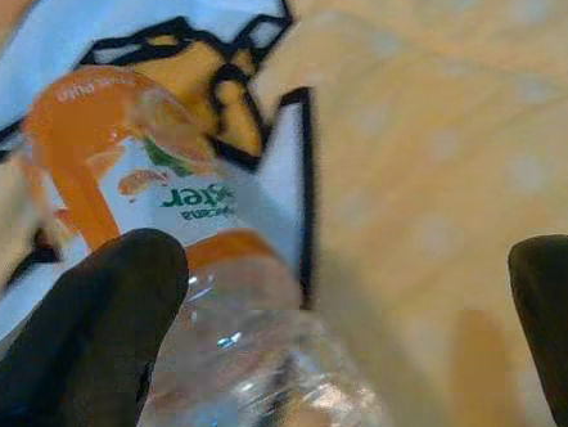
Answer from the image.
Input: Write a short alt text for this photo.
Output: A clear plastic bottle with an orange and white label lies on patterned fabric between two dark gripper fingers.
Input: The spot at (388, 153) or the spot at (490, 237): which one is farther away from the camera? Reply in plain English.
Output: The spot at (388, 153), I'd say.
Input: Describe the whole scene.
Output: A clear plastic bottle with a fruit-themed label lies on a pale yellow-orange fabric with light dots and a bold black-outlined design. Two dark gripper fingers reach in from the lower left and right edges. The image is somewhat blurry.
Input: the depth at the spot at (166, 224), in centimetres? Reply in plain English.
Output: That's 13.1 centimeters.
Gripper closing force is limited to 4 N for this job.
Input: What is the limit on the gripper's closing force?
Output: 4 N
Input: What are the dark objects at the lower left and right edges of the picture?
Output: Gripper fingers
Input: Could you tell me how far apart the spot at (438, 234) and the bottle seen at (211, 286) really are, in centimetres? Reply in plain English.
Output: About 5.9 centimeters apart.
